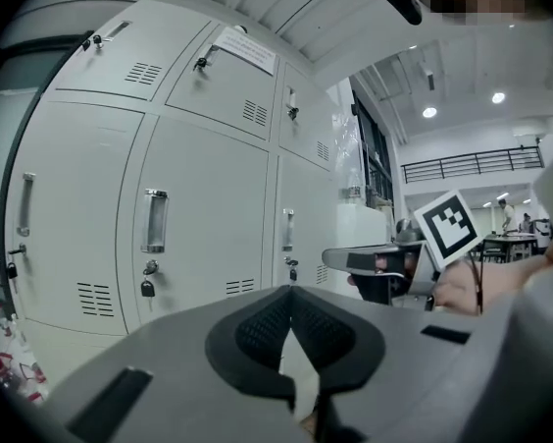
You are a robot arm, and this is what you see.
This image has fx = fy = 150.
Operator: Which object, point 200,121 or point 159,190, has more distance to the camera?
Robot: point 200,121
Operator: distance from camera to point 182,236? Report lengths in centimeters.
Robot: 25.3
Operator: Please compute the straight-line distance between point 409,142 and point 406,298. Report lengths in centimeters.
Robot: 703.8
